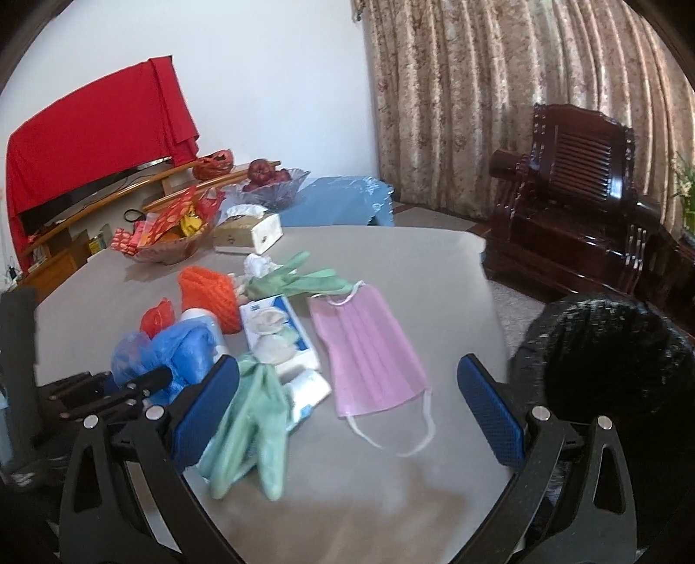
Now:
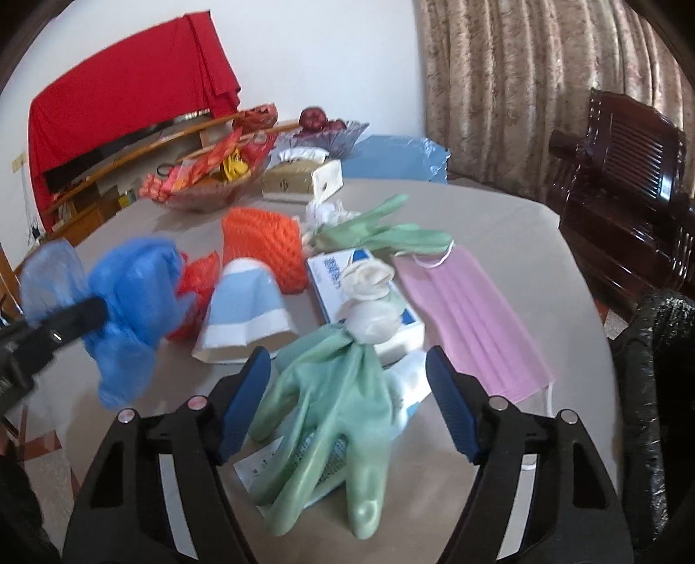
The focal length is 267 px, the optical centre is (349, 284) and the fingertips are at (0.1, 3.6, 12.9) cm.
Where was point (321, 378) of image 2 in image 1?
[241, 388]
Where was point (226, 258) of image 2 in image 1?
[183, 307]
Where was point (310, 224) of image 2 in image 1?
[246, 276]
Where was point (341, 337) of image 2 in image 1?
[251, 360]
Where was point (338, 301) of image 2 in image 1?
[257, 336]
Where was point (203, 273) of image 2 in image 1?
[165, 320]
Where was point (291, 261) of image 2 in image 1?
[228, 309]
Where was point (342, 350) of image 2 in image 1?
[252, 369]
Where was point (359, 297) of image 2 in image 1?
[260, 333]
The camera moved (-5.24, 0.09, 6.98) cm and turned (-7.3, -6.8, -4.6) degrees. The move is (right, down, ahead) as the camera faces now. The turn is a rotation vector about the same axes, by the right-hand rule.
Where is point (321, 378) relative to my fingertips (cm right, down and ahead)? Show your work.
Same point in image 1: (241, 388)
Lens distortion: too large to triangulate
Estimated depth ≈ 13.0 cm
Right of the camera ≈ -1.4 cm
Down from the camera ≈ 4.8 cm
From the fingertips = (right, down, depth) - fingertips = (-1.4, 4.8, 13.0) - (0.1, 3.6, 12.9) = (-1.5, 1.2, 0.1) cm
Is that point where the fingertips would close? maybe
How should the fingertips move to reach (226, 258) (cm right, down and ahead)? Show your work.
Same point in image 1: (183, 307)
Lens distortion: too large to triangulate
Estimated depth ≈ 24.4 cm
Right of the camera ≈ -12.1 cm
Down from the camera ≈ -2.6 cm
From the fingertips = (right, down, depth) - fingertips = (-12.1, -2.6, 24.4) - (0.1, 3.6, 12.9) = (-12.2, -6.2, 11.5) cm
Is that point where the fingertips would close? no
